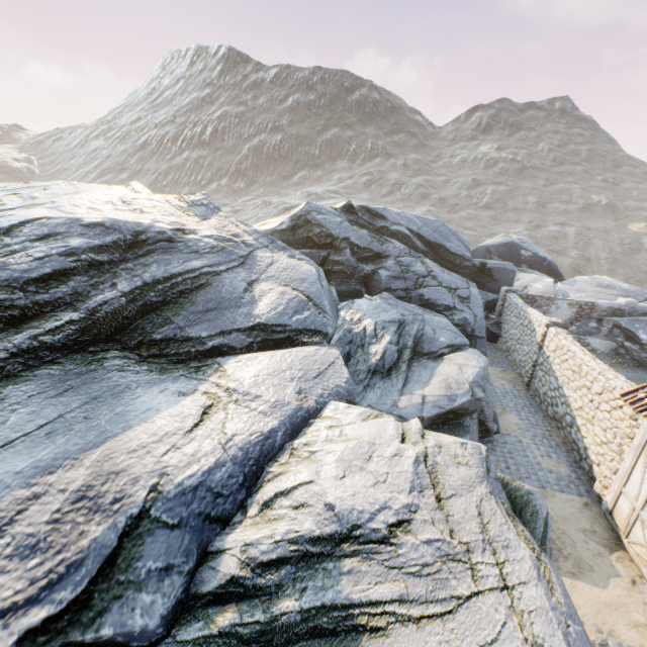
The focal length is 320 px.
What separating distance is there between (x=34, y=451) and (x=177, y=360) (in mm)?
3372

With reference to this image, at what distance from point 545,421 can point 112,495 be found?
13.8 metres

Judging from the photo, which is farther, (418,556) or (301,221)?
(301,221)

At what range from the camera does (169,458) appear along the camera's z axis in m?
5.30

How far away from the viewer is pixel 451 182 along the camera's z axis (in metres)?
71.3

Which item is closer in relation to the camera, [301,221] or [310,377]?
[310,377]

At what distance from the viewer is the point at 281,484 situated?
519 cm

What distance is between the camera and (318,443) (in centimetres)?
600

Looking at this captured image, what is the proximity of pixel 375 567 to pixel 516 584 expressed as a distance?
165cm

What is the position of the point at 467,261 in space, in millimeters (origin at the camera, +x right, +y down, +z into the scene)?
(9031, -3898, 20281)

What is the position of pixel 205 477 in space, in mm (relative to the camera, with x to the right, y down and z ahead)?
(-1891, 2476, 5195)

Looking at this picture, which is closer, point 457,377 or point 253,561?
point 253,561

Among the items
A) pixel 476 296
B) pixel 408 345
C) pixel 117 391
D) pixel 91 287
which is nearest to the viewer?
pixel 117 391

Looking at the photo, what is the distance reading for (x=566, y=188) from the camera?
69.6 m

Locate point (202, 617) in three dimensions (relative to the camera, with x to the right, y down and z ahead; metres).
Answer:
(-1.53, 3.71, 4.09)

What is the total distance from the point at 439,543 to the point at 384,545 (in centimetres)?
71

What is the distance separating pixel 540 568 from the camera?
157 inches

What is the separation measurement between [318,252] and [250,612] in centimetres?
1551

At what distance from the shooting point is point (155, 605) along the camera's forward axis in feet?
12.6

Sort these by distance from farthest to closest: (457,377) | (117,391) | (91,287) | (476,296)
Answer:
1. (476,296)
2. (457,377)
3. (91,287)
4. (117,391)

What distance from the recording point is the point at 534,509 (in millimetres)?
5410

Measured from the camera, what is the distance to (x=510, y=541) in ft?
13.8

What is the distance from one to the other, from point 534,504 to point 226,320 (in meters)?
8.05
